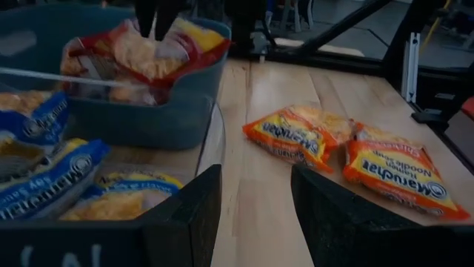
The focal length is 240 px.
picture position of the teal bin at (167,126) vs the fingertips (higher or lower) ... higher
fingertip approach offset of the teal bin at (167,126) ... 0.162 m
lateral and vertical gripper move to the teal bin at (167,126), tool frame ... left by 0.092 m, down by 0.027 m
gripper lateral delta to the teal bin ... left by 0.092 m
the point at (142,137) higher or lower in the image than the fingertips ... higher
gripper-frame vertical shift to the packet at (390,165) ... down by 0.075 m
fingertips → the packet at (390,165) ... 0.244 m
